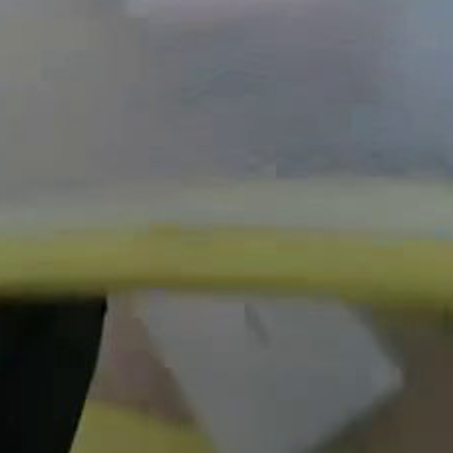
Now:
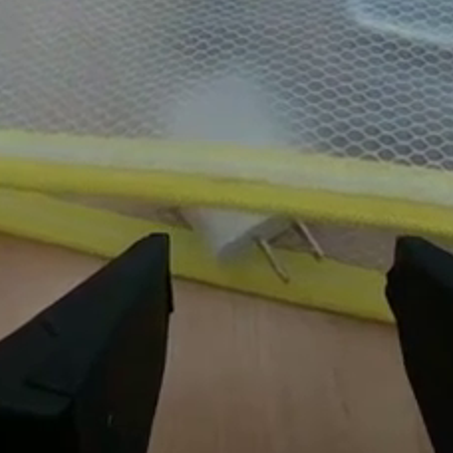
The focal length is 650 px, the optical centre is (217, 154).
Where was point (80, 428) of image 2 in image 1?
on the gripper
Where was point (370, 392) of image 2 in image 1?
out of view
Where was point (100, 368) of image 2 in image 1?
on the gripper
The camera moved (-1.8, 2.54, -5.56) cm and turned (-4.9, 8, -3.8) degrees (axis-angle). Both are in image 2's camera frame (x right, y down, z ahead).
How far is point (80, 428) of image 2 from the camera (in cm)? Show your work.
In image 1: it moves with the camera, so can't triangulate
Estimated depth ≈ 6.2 cm
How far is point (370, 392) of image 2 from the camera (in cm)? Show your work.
In image 1: out of view, so can't triangulate
Estimated depth ≈ 18.9 cm
